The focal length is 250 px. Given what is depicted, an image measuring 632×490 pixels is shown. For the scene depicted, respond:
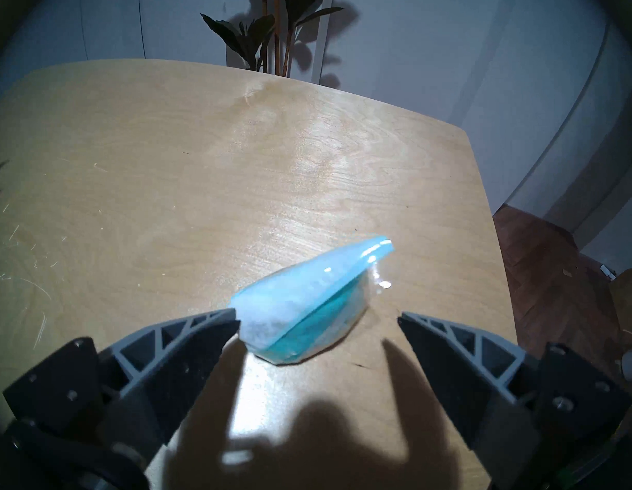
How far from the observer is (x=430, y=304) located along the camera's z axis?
0.173 meters

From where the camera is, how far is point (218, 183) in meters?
0.220

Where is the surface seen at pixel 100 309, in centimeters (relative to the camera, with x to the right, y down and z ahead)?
(-13.5, 4.0, 13.9)

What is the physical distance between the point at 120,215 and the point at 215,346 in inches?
6.31

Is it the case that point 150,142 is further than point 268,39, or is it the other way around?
point 268,39

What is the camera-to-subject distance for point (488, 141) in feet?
3.918

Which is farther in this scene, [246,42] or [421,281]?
[246,42]

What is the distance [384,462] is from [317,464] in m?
0.035

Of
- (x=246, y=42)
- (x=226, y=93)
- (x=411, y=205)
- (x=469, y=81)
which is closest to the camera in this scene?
(x=411, y=205)

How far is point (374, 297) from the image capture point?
0.562 ft

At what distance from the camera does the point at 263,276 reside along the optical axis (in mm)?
171

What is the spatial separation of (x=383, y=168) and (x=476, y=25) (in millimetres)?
1378

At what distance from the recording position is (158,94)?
1.041 feet

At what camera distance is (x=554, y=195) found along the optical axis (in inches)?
56.53

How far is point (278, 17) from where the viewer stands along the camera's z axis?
3.180ft

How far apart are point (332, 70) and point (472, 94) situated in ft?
2.500

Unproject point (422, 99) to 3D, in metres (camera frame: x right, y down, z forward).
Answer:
(0.596, -0.814, 1.313)

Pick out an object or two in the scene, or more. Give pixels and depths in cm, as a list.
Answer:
- teal-white pouch [306, 302]: 10.3 cm
